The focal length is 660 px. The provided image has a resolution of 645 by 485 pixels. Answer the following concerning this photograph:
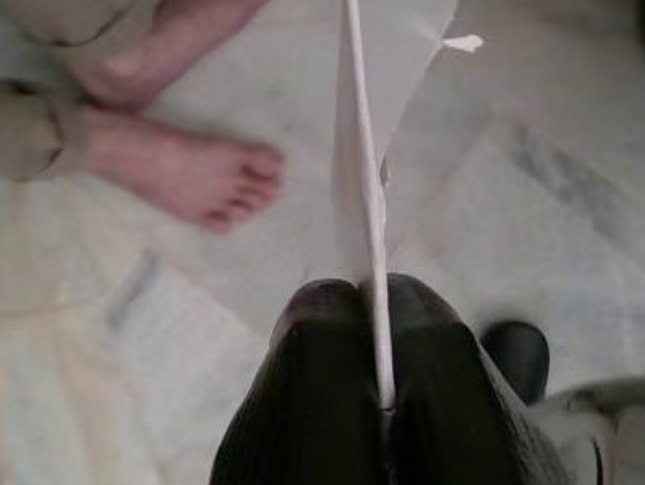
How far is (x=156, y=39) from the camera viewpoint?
622 mm

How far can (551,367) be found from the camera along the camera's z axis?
627mm

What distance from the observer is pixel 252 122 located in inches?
26.81

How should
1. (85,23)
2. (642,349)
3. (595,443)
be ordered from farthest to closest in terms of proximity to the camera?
(642,349), (85,23), (595,443)

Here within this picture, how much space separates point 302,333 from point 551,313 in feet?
1.977

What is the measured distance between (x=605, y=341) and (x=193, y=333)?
1.350ft

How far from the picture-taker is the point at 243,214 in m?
0.669

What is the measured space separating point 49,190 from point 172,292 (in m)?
0.183

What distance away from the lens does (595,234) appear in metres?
0.623

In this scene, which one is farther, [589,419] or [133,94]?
[133,94]

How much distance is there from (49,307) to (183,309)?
0.157 meters

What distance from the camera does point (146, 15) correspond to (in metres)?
0.573

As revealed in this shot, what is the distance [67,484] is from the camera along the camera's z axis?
704mm

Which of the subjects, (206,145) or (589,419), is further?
(206,145)

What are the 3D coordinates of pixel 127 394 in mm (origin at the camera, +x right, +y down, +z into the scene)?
(-212, 165, 695)

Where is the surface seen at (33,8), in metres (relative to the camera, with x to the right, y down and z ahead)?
(-0.203, -0.163, 0.453)

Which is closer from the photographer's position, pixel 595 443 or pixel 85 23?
pixel 595 443

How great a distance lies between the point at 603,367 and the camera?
2.035 feet

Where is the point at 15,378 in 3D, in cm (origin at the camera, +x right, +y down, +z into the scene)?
(-34.5, 15.3, 71.7)

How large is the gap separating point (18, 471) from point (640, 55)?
2.555 feet

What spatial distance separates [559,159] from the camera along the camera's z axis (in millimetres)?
630

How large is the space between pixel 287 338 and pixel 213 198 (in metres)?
0.598

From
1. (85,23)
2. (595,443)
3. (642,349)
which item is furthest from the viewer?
(642,349)
